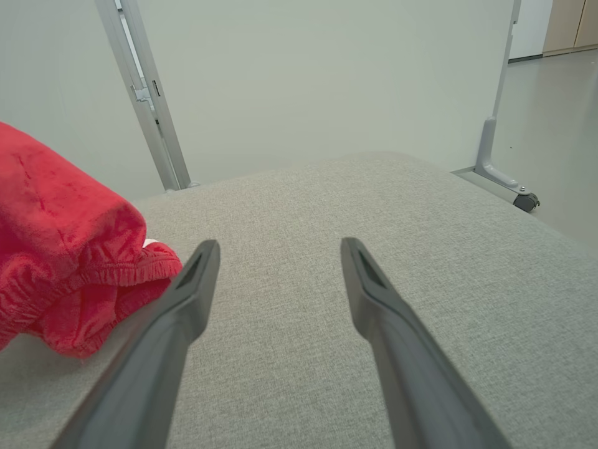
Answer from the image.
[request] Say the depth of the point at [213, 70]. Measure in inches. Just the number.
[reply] 25.0
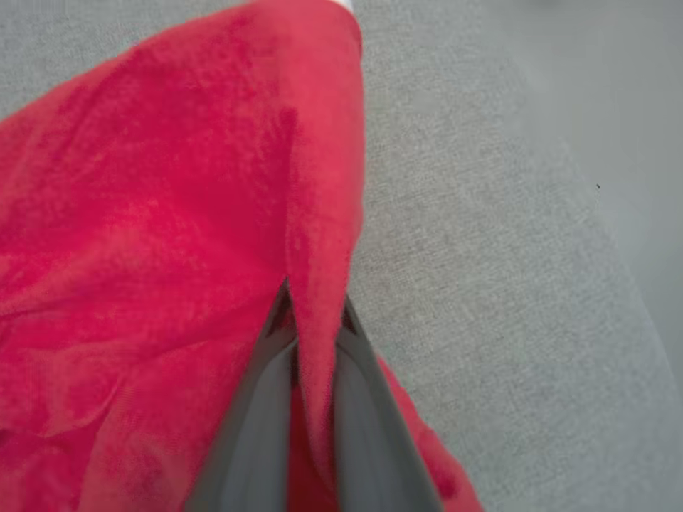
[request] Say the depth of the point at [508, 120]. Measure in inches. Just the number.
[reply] 7.1
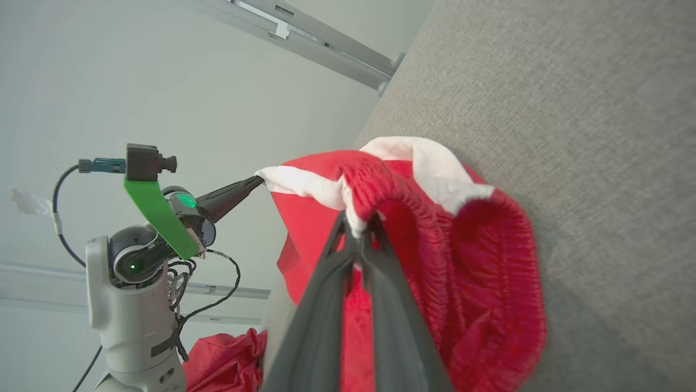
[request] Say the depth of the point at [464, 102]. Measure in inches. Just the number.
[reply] 6.8
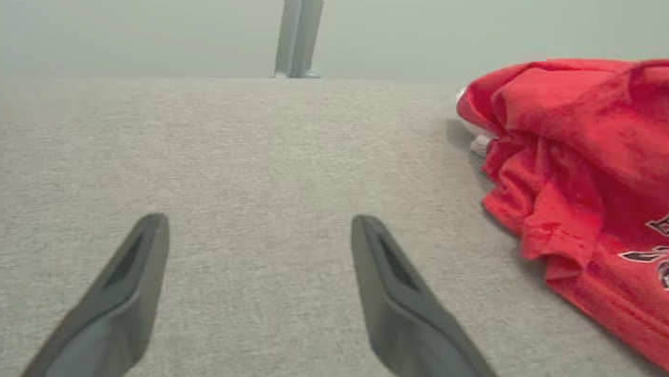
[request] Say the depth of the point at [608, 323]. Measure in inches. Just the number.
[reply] 9.3
